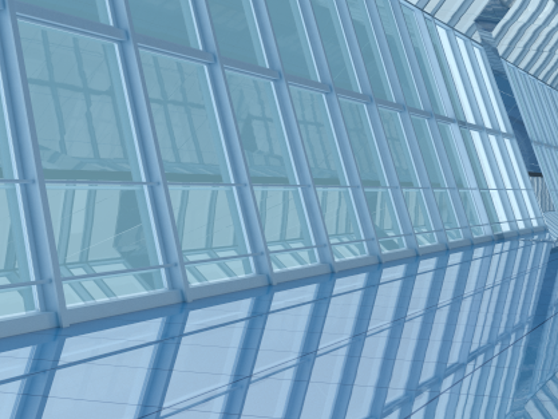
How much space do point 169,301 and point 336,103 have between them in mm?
6605

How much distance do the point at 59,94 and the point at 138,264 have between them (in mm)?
7026

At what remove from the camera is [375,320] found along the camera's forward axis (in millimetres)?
9122

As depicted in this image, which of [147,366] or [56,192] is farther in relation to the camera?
[56,192]

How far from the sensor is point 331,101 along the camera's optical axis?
1606cm

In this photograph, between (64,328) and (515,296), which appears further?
(515,296)

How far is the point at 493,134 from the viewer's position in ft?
78.0

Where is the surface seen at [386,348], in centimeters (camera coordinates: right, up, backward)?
(65, -79, -760)

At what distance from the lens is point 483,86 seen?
23.8 metres

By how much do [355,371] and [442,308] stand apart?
354 centimetres

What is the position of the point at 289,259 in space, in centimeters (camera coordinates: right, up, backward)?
(27, -114, -3110)

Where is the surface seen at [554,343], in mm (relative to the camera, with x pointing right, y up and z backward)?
(1767, -792, -8020)

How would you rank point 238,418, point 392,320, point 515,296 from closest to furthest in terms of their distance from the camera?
point 238,418, point 392,320, point 515,296

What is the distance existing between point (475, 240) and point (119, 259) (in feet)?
53.8

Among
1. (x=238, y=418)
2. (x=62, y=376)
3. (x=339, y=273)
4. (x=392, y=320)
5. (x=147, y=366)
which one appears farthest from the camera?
(x=339, y=273)

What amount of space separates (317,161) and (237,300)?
21.1 m

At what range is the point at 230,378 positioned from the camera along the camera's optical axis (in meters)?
6.38

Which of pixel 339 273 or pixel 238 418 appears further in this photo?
pixel 339 273

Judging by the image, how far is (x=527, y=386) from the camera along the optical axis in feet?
20.7

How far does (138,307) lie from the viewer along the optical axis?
9490mm

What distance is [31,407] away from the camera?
216 inches

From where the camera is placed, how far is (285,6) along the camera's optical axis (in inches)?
1348

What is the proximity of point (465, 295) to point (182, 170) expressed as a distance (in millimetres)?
23047
